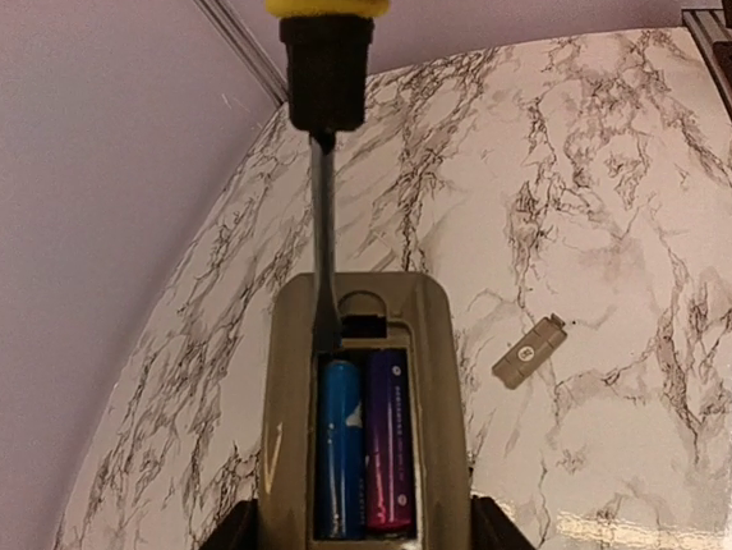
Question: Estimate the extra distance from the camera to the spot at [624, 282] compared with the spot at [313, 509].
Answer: 197mm farther.

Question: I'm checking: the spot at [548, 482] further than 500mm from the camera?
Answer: No

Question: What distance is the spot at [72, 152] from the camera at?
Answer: I'd estimate 494mm.

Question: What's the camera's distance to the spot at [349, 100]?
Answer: Approximately 61mm.

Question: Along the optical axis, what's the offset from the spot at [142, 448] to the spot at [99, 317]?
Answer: Around 112mm deeper.

